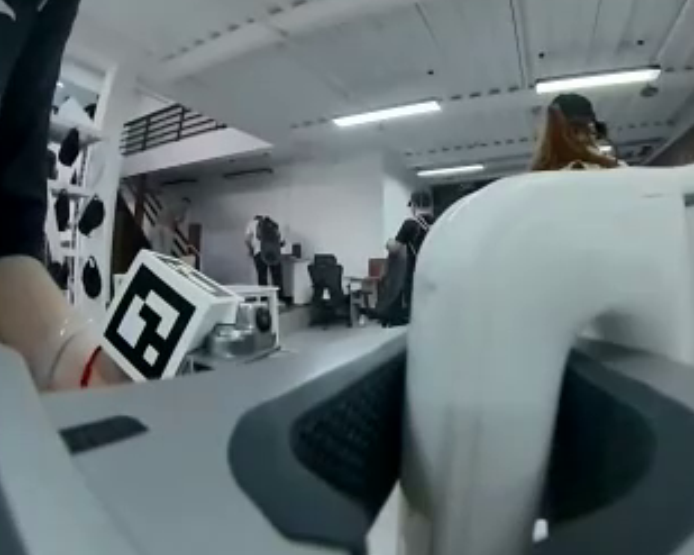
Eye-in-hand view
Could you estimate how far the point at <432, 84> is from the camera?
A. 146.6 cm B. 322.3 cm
B. 322.3 cm
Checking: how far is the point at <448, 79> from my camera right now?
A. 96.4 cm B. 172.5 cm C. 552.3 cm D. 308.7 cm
D. 308.7 cm
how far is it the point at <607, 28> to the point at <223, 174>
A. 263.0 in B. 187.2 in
A. 263.0 in
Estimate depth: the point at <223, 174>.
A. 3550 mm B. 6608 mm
B. 6608 mm
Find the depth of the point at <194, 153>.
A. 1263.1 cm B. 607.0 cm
B. 607.0 cm
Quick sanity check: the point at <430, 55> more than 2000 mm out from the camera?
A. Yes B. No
A. Yes
